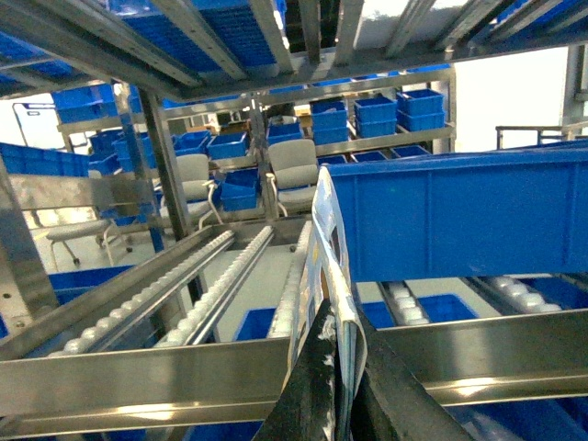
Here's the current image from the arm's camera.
What distance is there between the surface at (16, 353) and the surface at (266, 238)? about 72.8cm
How much farther into the scene does the surface at (498, 39) lie than the surface at (371, 425)? about 101.2cm
Which is closer: the surface at (98, 400), the surface at (266, 238)? the surface at (98, 400)
